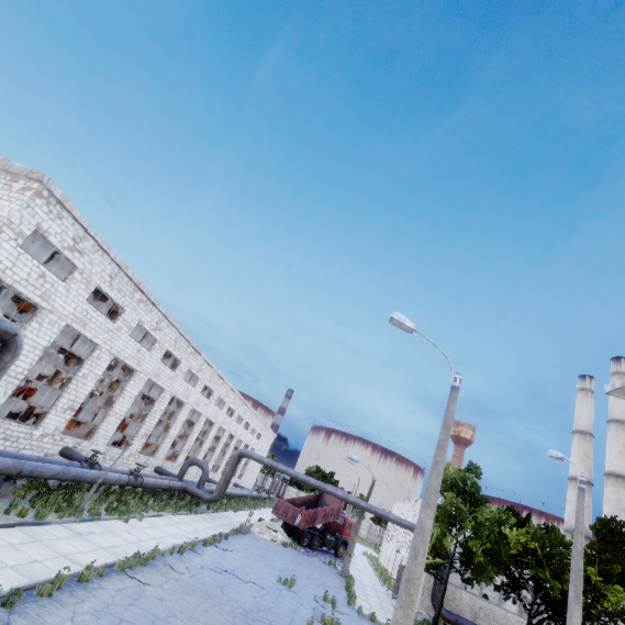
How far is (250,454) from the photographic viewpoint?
28.3m

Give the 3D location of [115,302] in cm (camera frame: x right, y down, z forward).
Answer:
(-1179, -55, 2108)

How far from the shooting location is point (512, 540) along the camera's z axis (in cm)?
1988

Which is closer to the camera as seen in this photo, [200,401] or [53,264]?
[53,264]

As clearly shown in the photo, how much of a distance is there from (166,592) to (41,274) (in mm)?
14207

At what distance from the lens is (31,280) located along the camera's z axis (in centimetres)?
1590

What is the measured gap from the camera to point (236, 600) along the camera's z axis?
1323 centimetres

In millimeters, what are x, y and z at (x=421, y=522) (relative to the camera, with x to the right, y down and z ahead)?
(2675, 5182, 8604)

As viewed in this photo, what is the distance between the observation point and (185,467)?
1145 inches

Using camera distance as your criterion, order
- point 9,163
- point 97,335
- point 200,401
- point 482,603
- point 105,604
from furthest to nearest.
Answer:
point 200,401
point 482,603
point 97,335
point 9,163
point 105,604

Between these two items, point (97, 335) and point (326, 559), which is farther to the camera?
point (326, 559)

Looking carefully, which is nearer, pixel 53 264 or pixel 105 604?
pixel 105 604

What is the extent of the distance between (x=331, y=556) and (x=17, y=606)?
3268cm

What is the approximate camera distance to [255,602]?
13.8 m

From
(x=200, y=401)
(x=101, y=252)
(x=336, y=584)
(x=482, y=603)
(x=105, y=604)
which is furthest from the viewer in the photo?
(x=200, y=401)

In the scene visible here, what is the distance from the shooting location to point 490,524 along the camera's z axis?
2219 centimetres

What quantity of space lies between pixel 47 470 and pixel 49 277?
339 inches

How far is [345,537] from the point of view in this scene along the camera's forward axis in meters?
35.2

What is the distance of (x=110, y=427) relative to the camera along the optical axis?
23863 millimetres

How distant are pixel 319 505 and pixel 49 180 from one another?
35698 mm

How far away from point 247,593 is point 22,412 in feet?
58.7

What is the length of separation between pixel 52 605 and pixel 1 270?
502 inches

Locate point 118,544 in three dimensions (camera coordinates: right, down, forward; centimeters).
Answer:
(-749, 895, 1346)
